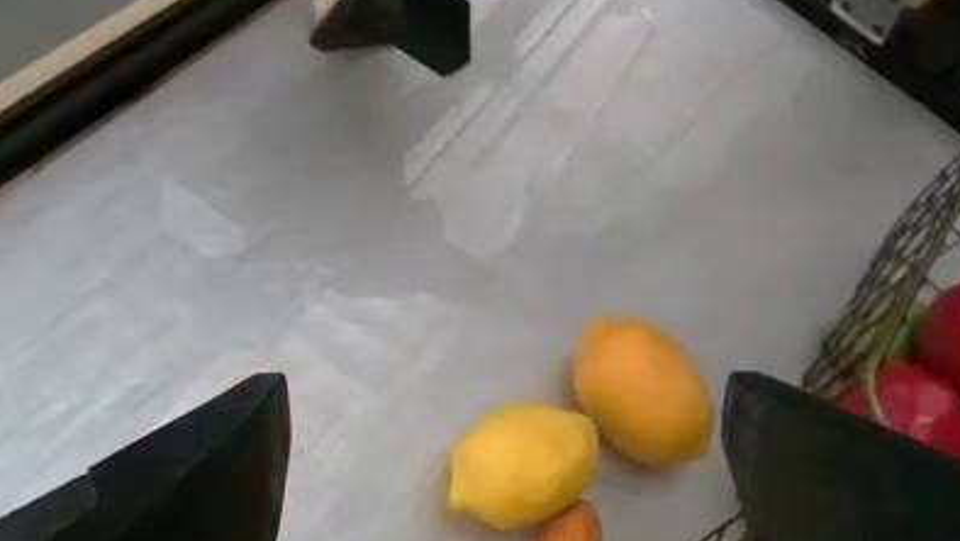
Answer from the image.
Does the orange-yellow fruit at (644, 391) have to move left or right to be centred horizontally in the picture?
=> Left
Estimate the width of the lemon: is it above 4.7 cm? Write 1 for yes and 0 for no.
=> 1
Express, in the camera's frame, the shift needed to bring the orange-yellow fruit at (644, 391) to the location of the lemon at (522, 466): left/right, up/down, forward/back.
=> Left by 6.1 cm; down by 2.7 cm; back by 3.4 cm
